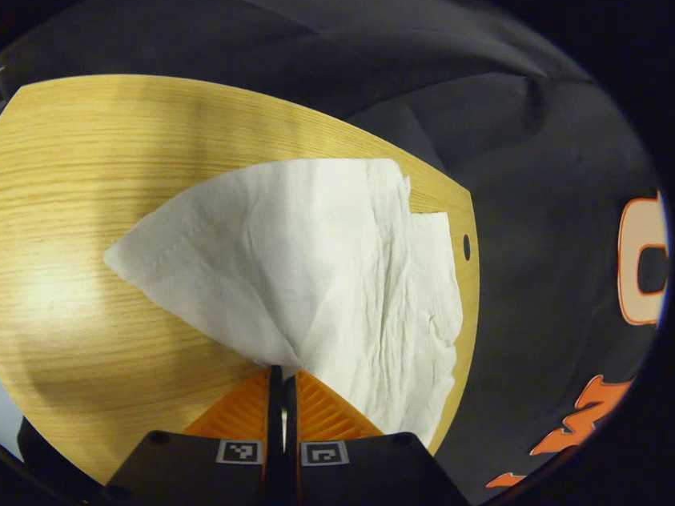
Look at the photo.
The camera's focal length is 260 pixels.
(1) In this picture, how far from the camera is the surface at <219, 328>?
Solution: 11.0 centimeters
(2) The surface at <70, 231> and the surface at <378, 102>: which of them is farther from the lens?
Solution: The surface at <378, 102>
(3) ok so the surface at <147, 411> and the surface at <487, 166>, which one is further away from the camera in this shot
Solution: The surface at <487, 166>
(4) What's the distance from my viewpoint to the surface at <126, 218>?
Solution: 8.2 centimeters
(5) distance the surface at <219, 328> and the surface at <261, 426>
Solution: 5.9 centimeters
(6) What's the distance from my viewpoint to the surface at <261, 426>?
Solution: 7.1 centimeters
